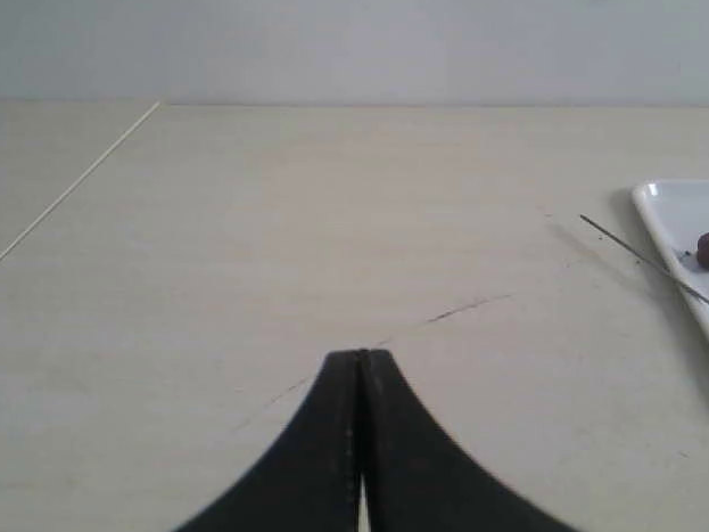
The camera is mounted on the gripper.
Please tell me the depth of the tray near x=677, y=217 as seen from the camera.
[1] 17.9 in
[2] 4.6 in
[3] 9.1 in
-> [1] 17.9 in
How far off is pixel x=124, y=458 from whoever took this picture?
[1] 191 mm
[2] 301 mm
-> [2] 301 mm
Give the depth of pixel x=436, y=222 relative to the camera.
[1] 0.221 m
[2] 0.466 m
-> [2] 0.466 m
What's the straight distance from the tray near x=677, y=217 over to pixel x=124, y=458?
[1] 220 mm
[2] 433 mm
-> [2] 433 mm
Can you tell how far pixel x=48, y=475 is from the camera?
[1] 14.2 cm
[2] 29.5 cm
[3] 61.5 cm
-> [2] 29.5 cm
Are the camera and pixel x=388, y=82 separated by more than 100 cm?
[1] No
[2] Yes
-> [1] No
